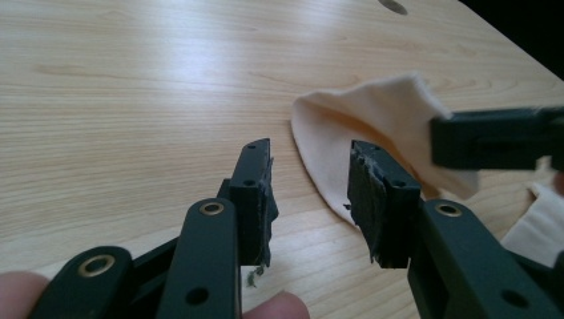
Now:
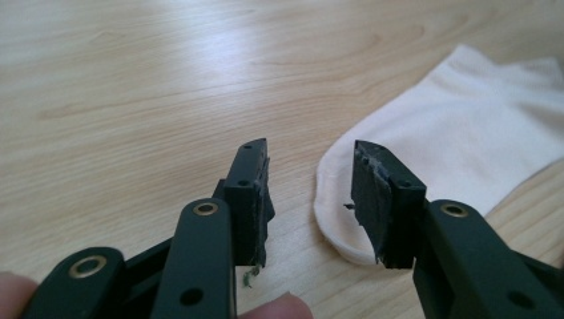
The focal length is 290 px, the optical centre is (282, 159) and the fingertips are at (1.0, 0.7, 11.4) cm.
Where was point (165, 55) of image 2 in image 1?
[169, 45]
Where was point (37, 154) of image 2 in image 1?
[29, 103]
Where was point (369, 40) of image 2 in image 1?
[350, 79]
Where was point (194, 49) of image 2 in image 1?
[197, 48]
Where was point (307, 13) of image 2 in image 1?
[301, 45]
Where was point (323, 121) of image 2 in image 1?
[305, 133]
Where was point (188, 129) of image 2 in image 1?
[184, 116]
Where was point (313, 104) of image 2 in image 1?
[297, 118]
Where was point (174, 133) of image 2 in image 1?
[170, 115]
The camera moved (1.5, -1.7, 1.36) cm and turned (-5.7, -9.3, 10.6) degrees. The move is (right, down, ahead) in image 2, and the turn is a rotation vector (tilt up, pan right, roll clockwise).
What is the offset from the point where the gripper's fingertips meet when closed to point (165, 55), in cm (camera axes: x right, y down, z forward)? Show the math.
In image 1: (169, 45)
Lens distortion: small
With the camera's turn undone = (169, 45) rotated by (5.7, 9.3, -10.6) degrees = (196, 36)
Shift in x = 196 - 165 = 31 px
Pixels from centre = 196 - 282 = -86 px
Depth = (focal length · move right - pixels from centre · move ahead) / shift = (290 · 1.5 - (-86) · 1.36) / 31 = (435 - (-116.96)) / 31 = 551.96 / 31 = 17.8 cm
Right of the camera = (x - centre x) · depth / focal length = (165 - 282) · 17.8 / 290 = -7.2 cm
Down from the camera = (y - centre y) · depth / focal length = (55 - 159) · 17.8 / 290 = -6.4 cm
From the fingertips = (right, down, depth) - fingertips = (-7.2, -6.4, 17.8) - (1.0, 0.7, 11.4) = (-8.2, -7.1, 6.4) cm
Between the fingers? no
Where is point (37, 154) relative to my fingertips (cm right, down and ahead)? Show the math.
In image 1: (29, 103)
Lens distortion: small
With the camera's turn undone = (29, 103) rotated by (5.7, 9.3, -10.6) degrees = (91, 120)
Shift in x = 91 - 37 = 54 px
Pixels from centre = 91 - 282 = -191 px
Depth = (focal length · move right - pixels from centre · move ahead) / shift = (290 · 1.5 - (-191) · 1.36) / 54 = (435 - (-259.76)) / 54 = 694.76 / 54 = 12.9 cm
Right of the camera = (x - centre x) · depth / focal length = (37 - 282) · 12.9 / 290 = -10.9 cm
Down from the camera = (y - centre y) · depth / focal length = (154 - 159) · 12.9 / 290 = -0.2 cm
From the fingertips = (right, down, depth) - fingertips = (-10.9, -0.2, 12.9) - (1.0, 0.7, 11.4) = (-11.9, -0.9, 1.5) cm
Between the fingers? no
